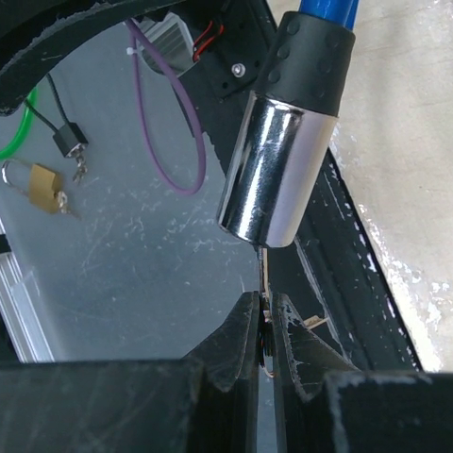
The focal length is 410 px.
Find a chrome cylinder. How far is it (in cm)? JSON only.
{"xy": [286, 132], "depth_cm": 10.3}
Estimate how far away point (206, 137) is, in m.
0.435
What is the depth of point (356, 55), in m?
0.362
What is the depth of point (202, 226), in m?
0.455
